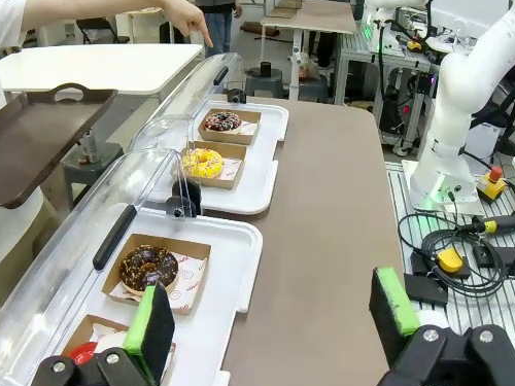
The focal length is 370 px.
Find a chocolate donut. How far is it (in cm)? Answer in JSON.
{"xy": [222, 120], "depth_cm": 94.4}
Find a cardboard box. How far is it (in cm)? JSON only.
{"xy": [252, 117], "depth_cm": 99.6}
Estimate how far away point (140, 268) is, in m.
0.552
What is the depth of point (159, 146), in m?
0.592
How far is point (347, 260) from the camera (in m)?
0.614
